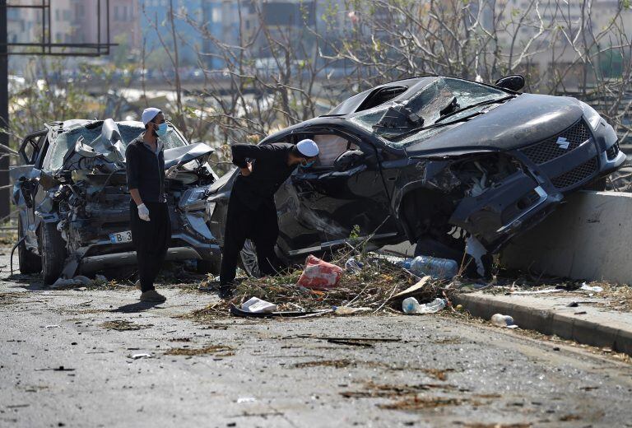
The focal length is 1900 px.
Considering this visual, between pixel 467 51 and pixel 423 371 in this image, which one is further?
pixel 467 51

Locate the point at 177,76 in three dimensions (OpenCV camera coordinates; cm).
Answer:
(-286, -282, 3919)

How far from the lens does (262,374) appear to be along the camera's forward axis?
35.4 ft

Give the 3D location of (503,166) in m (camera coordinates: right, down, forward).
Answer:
(1.62, -0.41, 16.48)

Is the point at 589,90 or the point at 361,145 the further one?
the point at 589,90

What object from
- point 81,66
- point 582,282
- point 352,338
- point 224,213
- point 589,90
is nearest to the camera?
point 352,338

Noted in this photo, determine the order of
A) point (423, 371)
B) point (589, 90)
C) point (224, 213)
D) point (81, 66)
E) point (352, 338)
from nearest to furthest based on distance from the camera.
point (423, 371) → point (352, 338) → point (224, 213) → point (589, 90) → point (81, 66)

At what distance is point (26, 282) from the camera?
23542 millimetres

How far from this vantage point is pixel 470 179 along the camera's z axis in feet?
54.4

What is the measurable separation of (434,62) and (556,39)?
241cm

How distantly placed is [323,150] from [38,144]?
8.63 metres

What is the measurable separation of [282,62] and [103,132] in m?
18.6

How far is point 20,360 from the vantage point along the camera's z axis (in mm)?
12120

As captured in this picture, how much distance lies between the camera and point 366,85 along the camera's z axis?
35.4 meters

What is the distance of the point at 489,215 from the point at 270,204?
111 inches

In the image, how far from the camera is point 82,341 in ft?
43.9

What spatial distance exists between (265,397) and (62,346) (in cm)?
367

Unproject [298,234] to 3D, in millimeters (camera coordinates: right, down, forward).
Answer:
(-178, 203, 19156)

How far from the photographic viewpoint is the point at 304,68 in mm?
40608

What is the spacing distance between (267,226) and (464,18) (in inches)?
577

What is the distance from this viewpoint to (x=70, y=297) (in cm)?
1954

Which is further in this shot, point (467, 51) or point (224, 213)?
point (467, 51)

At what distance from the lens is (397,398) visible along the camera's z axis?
9.51 m
